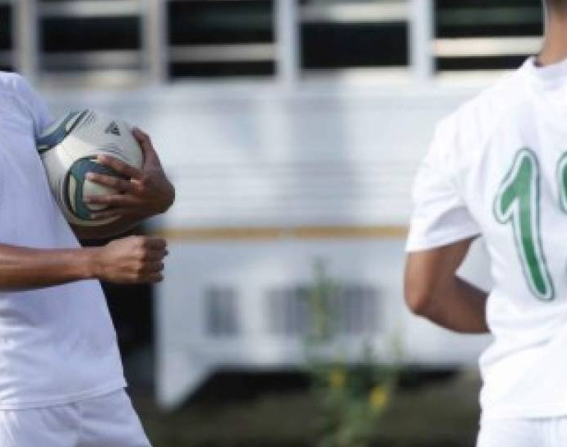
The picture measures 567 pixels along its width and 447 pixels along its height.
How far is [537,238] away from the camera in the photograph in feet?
25.0

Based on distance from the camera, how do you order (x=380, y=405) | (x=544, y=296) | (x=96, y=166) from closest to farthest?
(x=544, y=296)
(x=96, y=166)
(x=380, y=405)

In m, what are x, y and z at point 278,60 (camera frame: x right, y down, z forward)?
(-0.02, -0.80, 21.84)

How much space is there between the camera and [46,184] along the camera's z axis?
9220mm

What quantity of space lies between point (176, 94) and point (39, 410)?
12.9m

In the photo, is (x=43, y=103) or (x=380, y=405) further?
(x=380, y=405)

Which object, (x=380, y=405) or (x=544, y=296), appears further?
(x=380, y=405)

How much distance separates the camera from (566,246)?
24.8 ft

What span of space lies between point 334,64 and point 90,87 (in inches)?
49.5

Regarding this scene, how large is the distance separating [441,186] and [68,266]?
0.99 metres

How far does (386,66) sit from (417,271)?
13591 millimetres

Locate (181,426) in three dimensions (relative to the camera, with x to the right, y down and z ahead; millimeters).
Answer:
(-545, 1083, 23767)

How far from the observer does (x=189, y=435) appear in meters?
23.3

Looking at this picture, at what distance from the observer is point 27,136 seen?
928 centimetres

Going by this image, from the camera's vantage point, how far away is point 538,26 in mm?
21403

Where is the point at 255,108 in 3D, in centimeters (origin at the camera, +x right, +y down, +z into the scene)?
(-14, -56, 2189)

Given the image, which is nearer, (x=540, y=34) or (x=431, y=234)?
(x=431, y=234)

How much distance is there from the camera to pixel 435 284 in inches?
321

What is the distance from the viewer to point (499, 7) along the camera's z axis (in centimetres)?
2134

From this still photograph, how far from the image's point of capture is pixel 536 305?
765cm

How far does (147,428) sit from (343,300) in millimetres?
1280

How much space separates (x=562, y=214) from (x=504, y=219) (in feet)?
0.44

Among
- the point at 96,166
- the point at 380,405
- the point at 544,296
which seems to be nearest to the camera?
the point at 544,296
